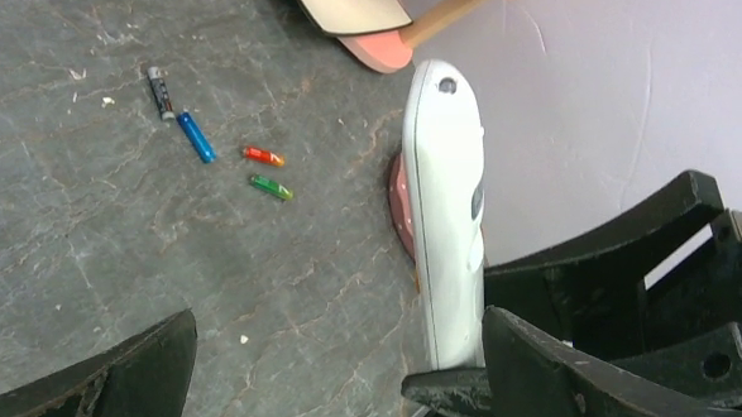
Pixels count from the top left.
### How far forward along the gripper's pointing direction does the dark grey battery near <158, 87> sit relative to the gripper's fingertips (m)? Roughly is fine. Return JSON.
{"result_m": 0.27}

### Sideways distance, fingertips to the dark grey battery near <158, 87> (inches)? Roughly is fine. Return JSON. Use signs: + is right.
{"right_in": -6}

